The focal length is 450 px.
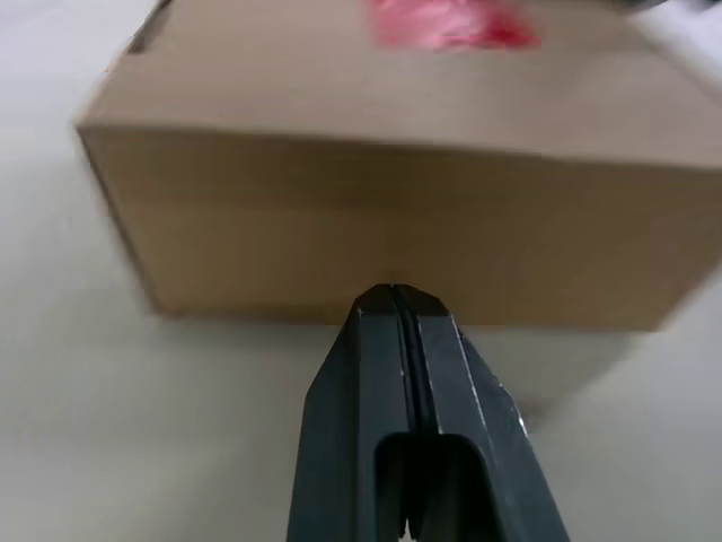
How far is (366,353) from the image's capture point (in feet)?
0.210

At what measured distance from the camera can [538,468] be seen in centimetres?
5.6

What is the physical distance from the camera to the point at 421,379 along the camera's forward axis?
6.2cm

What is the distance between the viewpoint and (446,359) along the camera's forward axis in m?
0.065

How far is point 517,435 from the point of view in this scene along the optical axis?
0.058 metres

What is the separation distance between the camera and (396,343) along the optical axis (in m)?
0.066

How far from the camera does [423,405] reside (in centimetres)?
5.9
